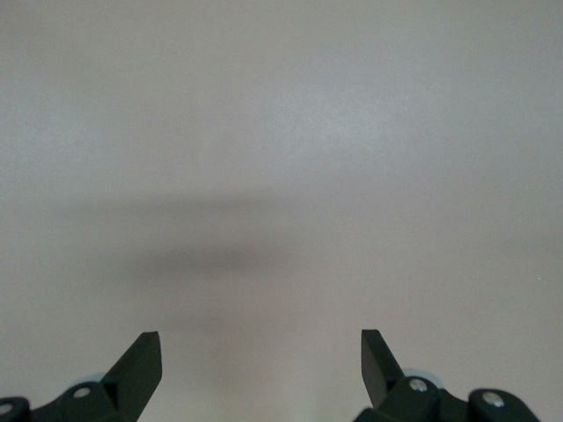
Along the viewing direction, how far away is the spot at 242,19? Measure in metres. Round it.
0.52
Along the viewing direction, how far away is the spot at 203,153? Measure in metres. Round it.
0.55
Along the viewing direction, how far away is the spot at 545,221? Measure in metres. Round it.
0.57
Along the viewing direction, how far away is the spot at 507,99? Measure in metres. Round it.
0.53
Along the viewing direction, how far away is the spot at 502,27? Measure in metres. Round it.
0.52
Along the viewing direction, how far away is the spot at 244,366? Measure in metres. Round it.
0.61
